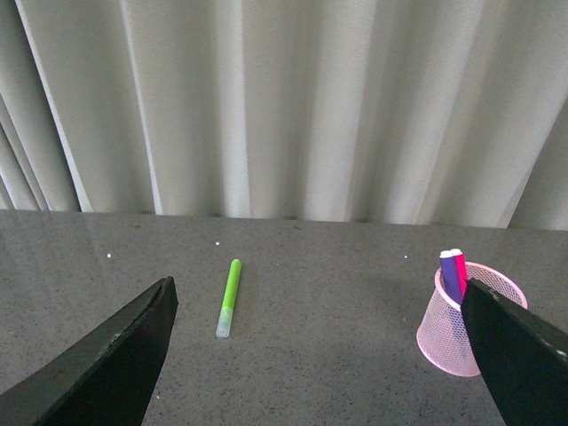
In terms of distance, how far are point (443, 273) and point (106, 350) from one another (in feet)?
1.24

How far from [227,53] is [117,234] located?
1.130 feet

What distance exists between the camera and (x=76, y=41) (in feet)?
1.65

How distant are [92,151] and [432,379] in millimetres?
602

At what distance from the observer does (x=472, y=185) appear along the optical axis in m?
0.64

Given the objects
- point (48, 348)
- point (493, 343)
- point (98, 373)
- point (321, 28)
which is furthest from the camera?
point (321, 28)

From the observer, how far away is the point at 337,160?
0.59 metres

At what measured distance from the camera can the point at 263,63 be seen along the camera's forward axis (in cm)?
50.8

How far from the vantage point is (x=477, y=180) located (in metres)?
0.64

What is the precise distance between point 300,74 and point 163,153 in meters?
0.26

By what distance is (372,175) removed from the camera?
644 mm

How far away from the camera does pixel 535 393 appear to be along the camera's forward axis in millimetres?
74

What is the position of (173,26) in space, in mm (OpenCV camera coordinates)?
(-155, -270, 495)

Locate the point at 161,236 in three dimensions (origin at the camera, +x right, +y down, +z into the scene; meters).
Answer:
(-0.207, 0.031, 0.597)

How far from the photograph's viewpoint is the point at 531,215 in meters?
0.67

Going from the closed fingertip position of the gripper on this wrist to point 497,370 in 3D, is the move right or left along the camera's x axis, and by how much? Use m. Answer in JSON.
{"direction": "right", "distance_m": 0.043}

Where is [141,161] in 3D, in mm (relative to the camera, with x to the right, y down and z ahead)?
(-252, -101, 626)

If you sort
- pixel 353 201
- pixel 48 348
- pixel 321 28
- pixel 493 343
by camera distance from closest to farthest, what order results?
pixel 493 343 → pixel 48 348 → pixel 321 28 → pixel 353 201

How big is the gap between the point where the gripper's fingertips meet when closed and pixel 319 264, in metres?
0.46

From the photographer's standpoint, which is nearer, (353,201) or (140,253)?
(140,253)

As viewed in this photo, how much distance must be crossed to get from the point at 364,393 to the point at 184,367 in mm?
197

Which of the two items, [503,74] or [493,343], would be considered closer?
[493,343]

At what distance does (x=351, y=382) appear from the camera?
0.38m

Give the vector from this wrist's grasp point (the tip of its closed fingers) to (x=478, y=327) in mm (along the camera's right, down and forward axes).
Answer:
(42, 7, -10)

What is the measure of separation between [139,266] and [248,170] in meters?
0.23

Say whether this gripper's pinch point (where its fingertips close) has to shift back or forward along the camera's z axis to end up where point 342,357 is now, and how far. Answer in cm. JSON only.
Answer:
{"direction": "forward", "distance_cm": 30.8}

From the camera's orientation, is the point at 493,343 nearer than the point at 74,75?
Yes
